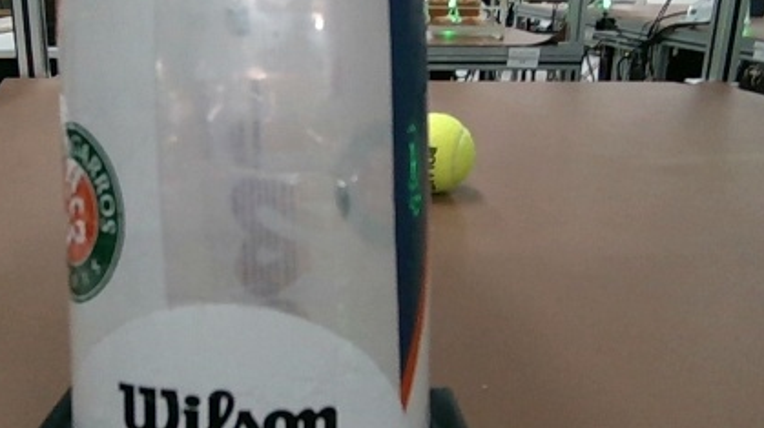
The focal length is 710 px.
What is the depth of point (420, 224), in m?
0.119
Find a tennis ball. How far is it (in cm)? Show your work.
Location: (453, 146)
Opposite edges: (452, 115), (452, 188)
Size in the image = 188 − 115 = 73 px
Real size ≈ 6.1 cm
Depth = focal length × real size ÷ size in the image = 710 × 6.1 ÷ 73 = 59.3 cm
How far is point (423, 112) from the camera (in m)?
0.121
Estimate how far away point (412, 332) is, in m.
0.119
